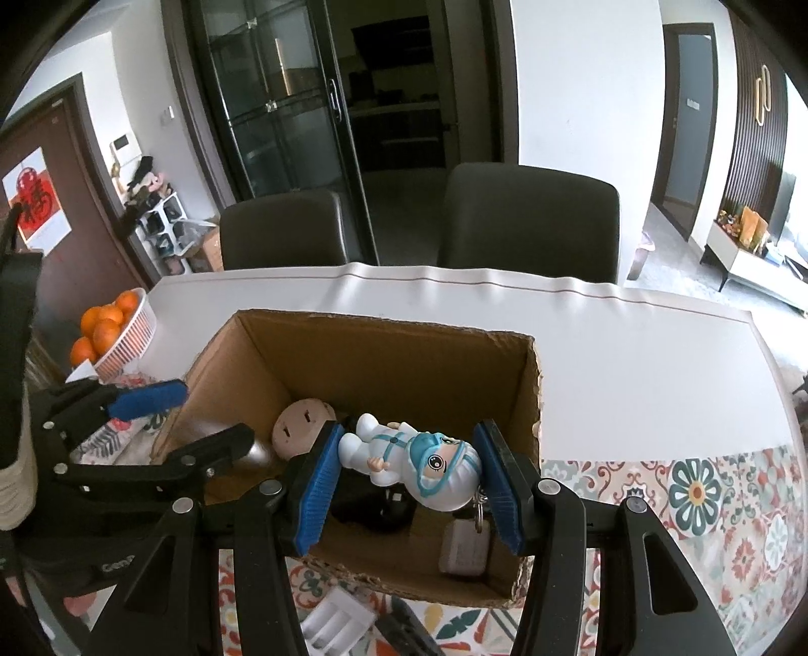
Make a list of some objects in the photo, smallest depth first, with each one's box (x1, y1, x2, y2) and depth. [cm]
black plastic part: [330, 469, 418, 533]; 21.9 cm
brown cardboard box: [153, 310, 540, 607]; 22.3 cm
black chair: [438, 163, 619, 283]; 54.5 cm
black chair: [220, 189, 350, 270]; 56.3 cm
brown cardboard box: [201, 227, 224, 271]; 146.4 cm

